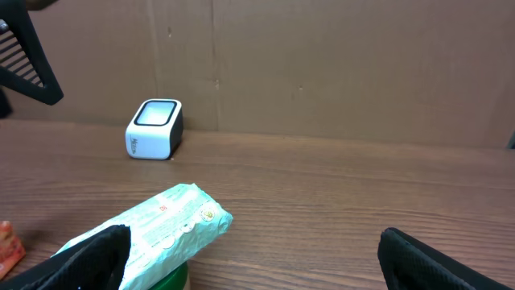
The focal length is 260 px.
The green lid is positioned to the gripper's left.
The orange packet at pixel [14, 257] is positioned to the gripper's left.
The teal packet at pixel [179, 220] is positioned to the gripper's left.
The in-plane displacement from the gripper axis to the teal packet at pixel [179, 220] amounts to 60 mm to the left and 69 mm down.
